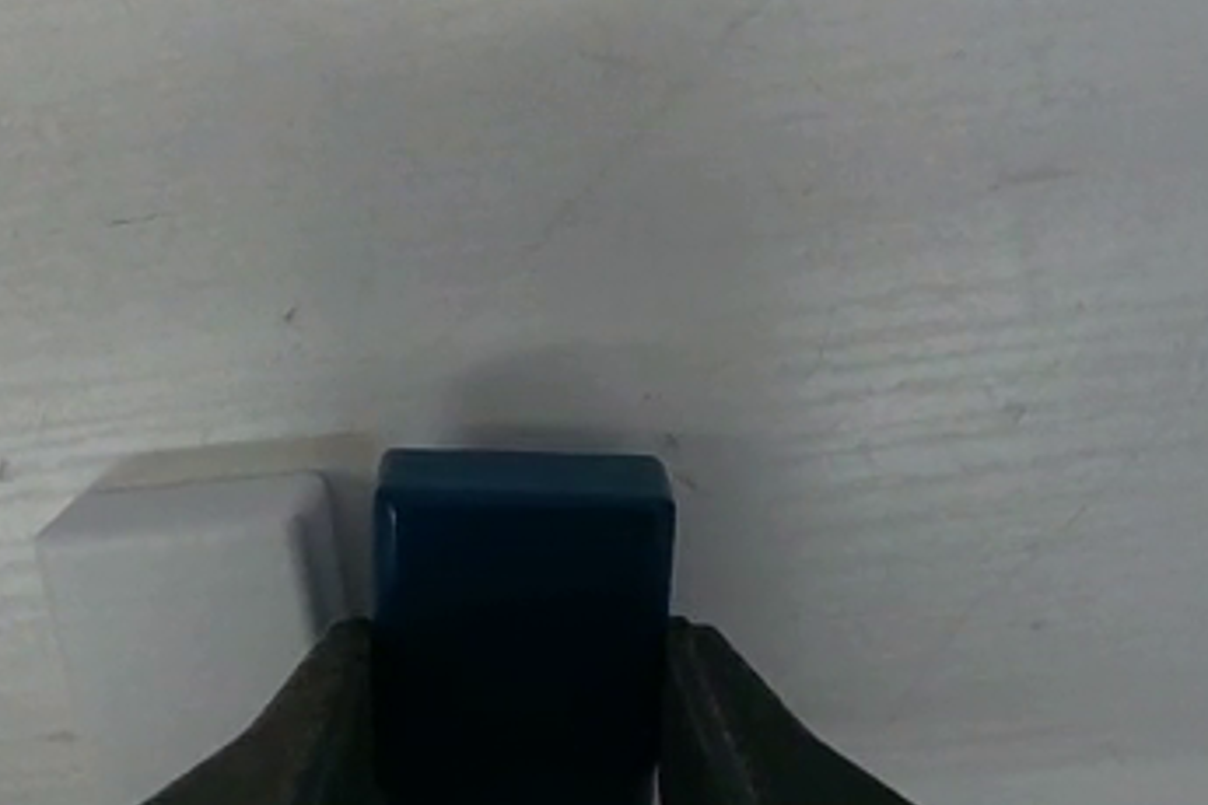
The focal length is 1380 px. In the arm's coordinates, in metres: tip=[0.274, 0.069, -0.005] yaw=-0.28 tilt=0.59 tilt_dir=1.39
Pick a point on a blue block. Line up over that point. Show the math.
Blue block: pixel (519, 561)
Spot straight below the gripper: (533, 625)
Gap right in the picture ≈ 0.000 m
Gap up in the picture ≈ 0.012 m
Picture right, in the arm's axes = (cos(yaw), sin(yaw)) = (cos(-0.28), sin(-0.28)) = (0.961, -0.276)
Picture up, in the arm's axes = (-sin(yaw), cos(yaw)) = (0.276, 0.961)
Move = gap right × picture right + gap up × picture up = 0.000 × (0.961, -0.276) + 0.012 × (0.276, 0.961) = (0.003, 0.012) m
Target = tip + move = (0.274, 0.069) + (0.003, 0.012) = (0.277, 0.081) m
Distance to move = √(0.003² + 0.012²) = 0.012 m
Lined up already (within 0.02 m)? 0.012 < 0.02, so yes
